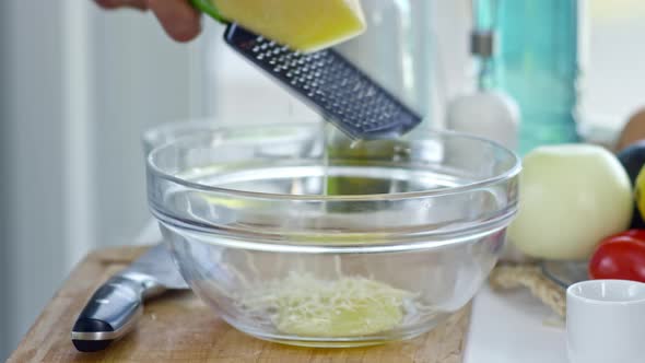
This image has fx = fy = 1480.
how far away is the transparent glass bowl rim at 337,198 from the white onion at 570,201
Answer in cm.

21.9

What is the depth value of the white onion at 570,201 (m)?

0.972

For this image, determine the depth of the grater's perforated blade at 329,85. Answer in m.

0.984

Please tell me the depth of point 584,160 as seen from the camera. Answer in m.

0.976

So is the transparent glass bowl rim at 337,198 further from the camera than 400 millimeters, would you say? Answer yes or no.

yes

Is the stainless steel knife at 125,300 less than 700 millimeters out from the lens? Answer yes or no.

no

